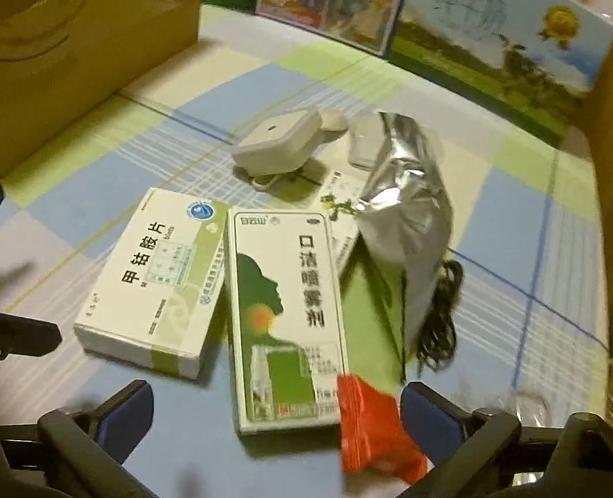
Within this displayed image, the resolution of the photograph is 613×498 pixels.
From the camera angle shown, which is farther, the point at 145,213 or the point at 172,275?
the point at 145,213

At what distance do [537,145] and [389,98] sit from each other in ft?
0.697

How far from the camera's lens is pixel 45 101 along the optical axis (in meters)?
0.311

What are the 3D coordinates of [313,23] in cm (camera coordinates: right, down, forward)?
(1.5, -33.6, 59.4)

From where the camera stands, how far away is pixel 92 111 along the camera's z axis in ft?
1.244

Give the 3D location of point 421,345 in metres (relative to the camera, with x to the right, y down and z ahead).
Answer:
(0.073, 0.059, 0.265)

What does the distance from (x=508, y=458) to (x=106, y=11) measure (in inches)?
16.70

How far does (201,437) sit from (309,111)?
0.252 meters

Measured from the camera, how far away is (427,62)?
553mm

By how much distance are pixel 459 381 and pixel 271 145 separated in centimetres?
20.8

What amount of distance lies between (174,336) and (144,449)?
0.198 ft

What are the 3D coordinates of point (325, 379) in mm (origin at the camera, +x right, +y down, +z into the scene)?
(9, 61, 201)

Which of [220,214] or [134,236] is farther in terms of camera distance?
[220,214]

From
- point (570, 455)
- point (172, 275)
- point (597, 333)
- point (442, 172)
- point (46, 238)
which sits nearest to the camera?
point (570, 455)

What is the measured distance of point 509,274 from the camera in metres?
0.339

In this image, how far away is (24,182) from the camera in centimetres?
29.7

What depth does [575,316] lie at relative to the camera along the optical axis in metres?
0.325

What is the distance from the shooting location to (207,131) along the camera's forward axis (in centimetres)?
38.6

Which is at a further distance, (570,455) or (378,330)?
(378,330)

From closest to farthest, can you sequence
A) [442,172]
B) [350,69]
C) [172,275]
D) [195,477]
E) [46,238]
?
[195,477], [172,275], [46,238], [442,172], [350,69]

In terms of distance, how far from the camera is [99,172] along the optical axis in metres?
0.322

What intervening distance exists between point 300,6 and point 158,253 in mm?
503

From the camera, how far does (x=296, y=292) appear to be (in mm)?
216
